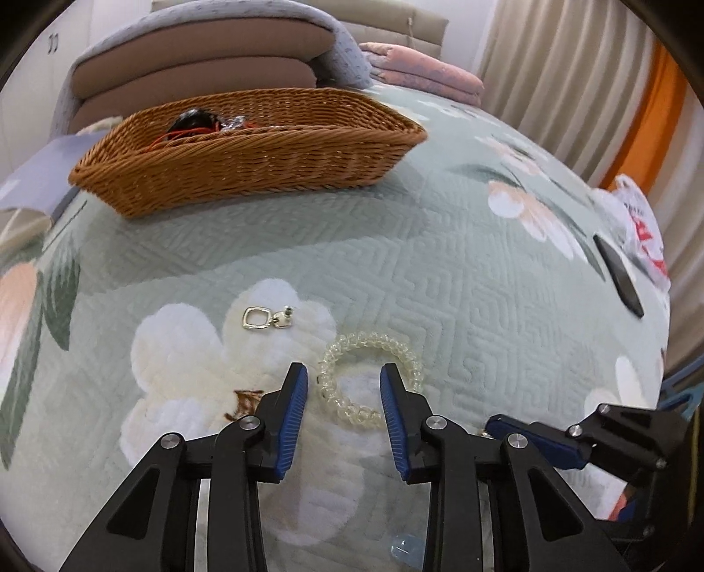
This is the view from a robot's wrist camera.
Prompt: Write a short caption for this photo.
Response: Robot grippers reach over a floral bedspread with small accessories and a woven basket on it.

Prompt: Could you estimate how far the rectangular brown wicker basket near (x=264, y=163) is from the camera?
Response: 0.163 m

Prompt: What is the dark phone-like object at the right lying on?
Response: It is lying on the floral bedspread, near a white and red plastic bag.

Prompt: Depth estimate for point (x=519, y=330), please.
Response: 0.155 m

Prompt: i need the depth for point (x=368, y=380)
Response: 0.123 m

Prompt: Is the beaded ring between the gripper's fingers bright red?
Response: No, the beaded ring is pale and translucent, with a slightly yellowish tint.

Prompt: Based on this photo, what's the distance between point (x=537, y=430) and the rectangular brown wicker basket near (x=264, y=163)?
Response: 0.225 m

